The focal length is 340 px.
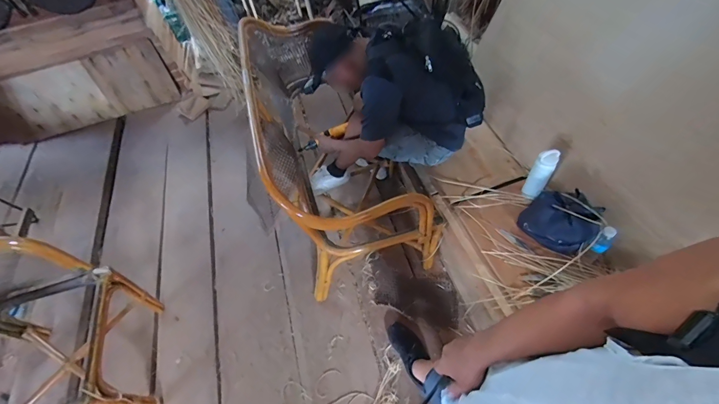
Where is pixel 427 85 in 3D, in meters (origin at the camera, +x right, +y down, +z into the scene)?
(0.229, -0.395, 1.138)

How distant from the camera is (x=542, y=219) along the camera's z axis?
1.038 meters

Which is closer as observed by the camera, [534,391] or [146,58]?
[534,391]

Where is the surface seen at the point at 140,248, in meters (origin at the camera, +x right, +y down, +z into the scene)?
(-1.080, 0.228, 1.654)

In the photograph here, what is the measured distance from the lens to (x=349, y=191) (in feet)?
5.518

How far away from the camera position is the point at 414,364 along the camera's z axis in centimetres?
117.2

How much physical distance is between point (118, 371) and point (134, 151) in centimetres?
126.7

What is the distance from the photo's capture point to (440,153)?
1.307 metres

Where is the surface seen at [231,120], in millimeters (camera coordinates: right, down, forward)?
(-824, -526, 2158)

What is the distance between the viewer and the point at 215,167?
1.913 m

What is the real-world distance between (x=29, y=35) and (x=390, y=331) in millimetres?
2442

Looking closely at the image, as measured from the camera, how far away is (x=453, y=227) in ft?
4.277

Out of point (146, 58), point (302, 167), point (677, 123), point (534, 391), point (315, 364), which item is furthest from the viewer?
point (146, 58)

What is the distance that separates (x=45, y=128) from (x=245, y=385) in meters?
2.085

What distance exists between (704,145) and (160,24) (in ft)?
8.701

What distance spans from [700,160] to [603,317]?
31.13 inches

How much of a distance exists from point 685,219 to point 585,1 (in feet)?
2.650

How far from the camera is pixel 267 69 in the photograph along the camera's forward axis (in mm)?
1603

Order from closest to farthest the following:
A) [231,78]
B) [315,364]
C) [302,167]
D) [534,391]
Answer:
[534,391], [315,364], [302,167], [231,78]

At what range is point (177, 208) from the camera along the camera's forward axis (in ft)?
5.973

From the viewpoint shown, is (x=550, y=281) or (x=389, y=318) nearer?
(x=550, y=281)

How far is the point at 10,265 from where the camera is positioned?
1.504 meters

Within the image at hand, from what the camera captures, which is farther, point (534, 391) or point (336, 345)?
point (336, 345)
